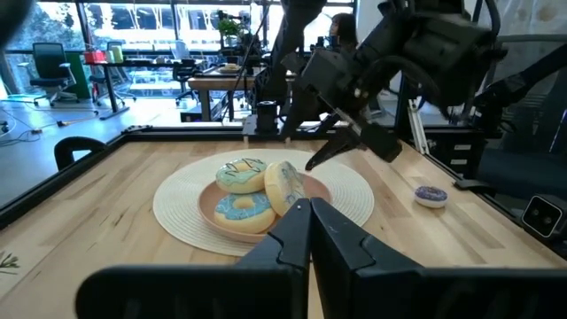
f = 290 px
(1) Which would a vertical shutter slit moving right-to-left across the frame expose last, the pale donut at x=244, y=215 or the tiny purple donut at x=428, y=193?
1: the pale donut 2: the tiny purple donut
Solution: 1: the pale donut
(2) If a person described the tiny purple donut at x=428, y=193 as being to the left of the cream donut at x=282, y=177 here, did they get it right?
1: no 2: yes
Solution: 1: no
